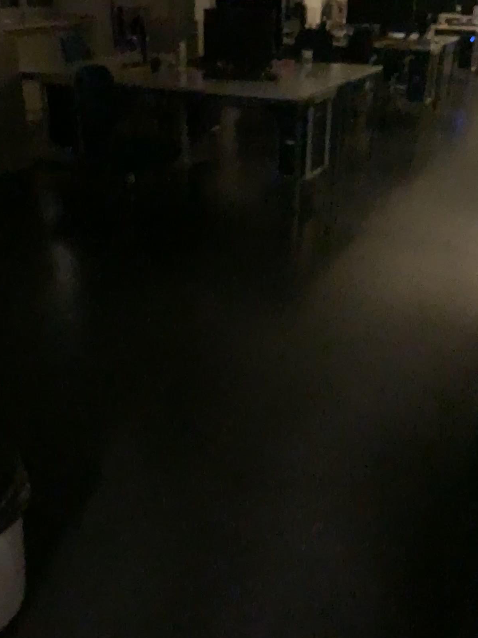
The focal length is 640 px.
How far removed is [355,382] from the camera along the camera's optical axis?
243cm

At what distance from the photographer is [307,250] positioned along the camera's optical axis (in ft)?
11.7

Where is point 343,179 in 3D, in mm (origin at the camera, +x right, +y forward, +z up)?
(762, 4700, 1020)

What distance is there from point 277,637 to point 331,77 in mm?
3868

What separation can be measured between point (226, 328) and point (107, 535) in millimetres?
1217

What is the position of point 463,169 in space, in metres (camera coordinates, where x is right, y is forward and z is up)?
(1.69, 4.89, 1.12)

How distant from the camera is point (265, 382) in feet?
7.98

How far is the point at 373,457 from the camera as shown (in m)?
2.06

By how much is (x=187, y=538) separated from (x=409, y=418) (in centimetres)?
90

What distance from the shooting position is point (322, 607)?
1.57 m

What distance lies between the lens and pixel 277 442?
2123 mm

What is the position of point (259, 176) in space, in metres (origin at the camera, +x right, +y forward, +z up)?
(0.16, 4.82, 1.07)

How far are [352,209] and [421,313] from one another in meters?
1.41

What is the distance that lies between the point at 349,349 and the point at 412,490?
2.67ft

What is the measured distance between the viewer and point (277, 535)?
177 centimetres

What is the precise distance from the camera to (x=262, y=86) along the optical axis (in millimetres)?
4276

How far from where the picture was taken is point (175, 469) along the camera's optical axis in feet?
6.57
